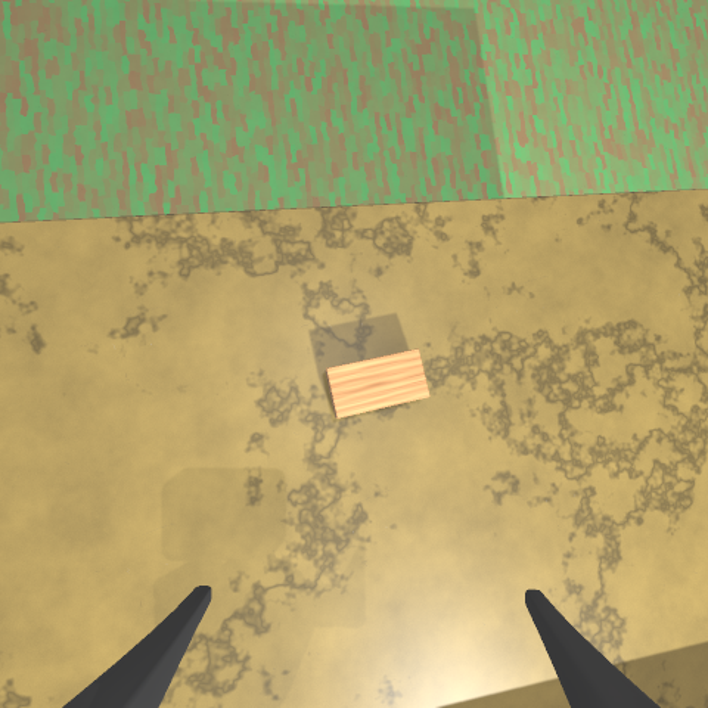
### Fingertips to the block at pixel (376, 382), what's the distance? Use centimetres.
27.0

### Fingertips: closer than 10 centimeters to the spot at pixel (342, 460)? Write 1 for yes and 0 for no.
0

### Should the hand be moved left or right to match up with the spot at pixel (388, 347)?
right

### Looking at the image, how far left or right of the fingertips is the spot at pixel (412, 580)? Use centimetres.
3.6 to the right

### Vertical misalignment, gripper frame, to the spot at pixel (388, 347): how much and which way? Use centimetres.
4.1 up

